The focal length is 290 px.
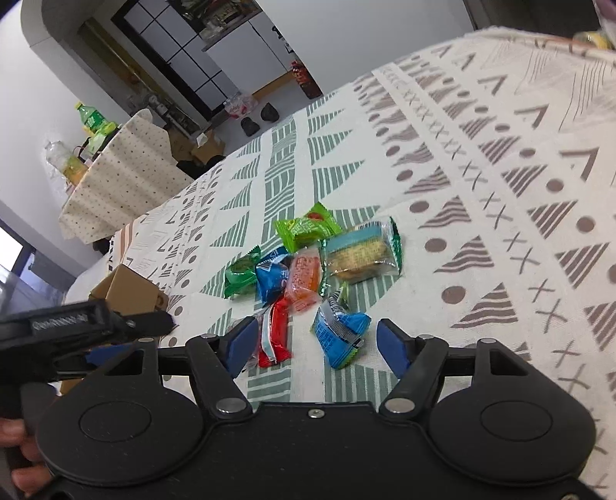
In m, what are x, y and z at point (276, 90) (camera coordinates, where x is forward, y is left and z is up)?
(2.285, 0.359, 1.462)

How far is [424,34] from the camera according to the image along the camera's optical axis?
3.443 ft

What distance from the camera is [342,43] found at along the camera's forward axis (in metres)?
1.12

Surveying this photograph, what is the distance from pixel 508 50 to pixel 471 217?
30.8cm

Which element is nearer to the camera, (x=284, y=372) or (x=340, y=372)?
(x=340, y=372)

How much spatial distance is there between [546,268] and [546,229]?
3.5 cm

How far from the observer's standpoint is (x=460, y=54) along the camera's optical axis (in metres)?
0.33

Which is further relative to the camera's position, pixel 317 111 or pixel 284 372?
pixel 317 111

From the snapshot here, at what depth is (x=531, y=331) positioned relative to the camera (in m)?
0.14

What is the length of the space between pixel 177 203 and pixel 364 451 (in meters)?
0.71

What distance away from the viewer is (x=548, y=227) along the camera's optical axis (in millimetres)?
162

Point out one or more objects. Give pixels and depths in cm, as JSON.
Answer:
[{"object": "blue-and-green packet", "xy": [339, 332], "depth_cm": 19.0}]

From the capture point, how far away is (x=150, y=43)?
2.14m

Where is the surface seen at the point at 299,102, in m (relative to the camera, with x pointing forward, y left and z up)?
(1.816, 0.116, 1.049)

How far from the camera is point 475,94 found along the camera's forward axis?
27.5cm

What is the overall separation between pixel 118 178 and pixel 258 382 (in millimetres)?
905

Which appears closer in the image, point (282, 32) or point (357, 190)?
point (357, 190)

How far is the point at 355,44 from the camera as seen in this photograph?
112.2 cm
